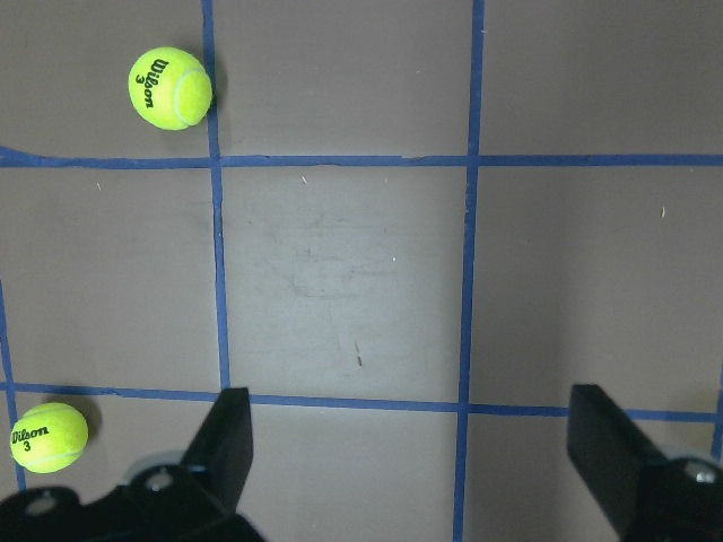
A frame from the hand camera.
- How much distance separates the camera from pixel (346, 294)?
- 50.4 centimetres
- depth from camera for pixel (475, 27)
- 45.1 centimetres
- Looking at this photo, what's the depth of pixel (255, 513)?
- 55.5 centimetres
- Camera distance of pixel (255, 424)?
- 53.7 centimetres
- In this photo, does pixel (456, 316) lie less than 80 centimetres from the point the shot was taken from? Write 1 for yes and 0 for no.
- 1
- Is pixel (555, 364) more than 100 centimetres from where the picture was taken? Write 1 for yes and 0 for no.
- 0
